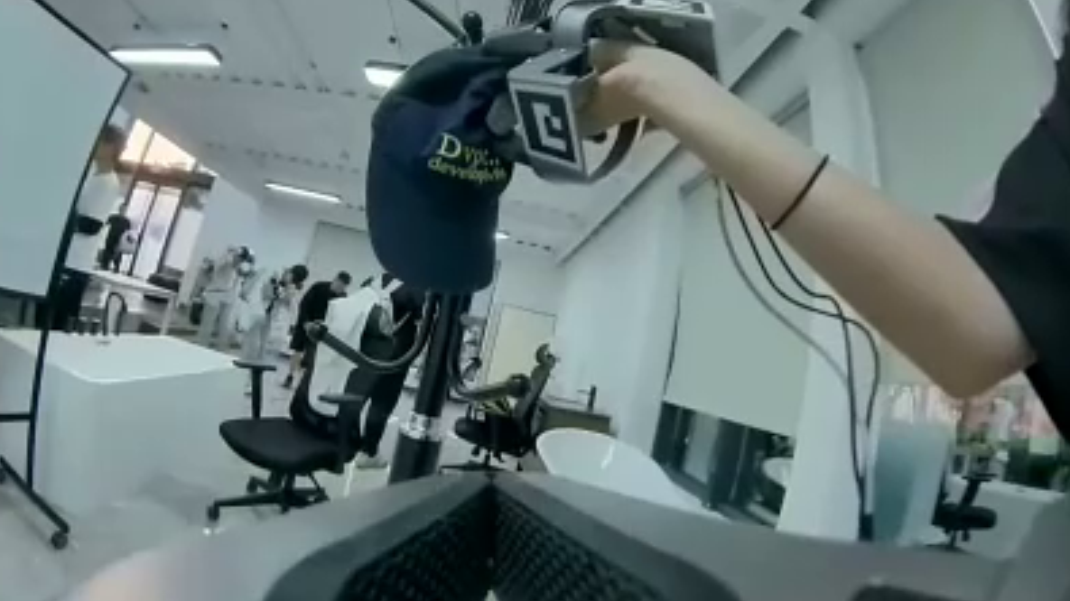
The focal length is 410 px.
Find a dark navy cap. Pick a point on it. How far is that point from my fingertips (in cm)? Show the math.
Where the fingertips would meet: at (513, 454), depth ≈ 11.0 cm
Dark navy cap: at (440, 166), depth ≈ 32.0 cm
Forward = object depth - fingertip depth = 32.0 - 11.0 = 21.0 cm
Right of the fingertips ≈ -4.4 cm
Down from the fingertips ≈ -13.3 cm
Distance = √(forward² + right² + down²) = √(21.0² + (-4.4)² + (-13.3)²) = 25.2 cm
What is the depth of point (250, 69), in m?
3.262
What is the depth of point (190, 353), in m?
2.278
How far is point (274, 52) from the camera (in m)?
2.977
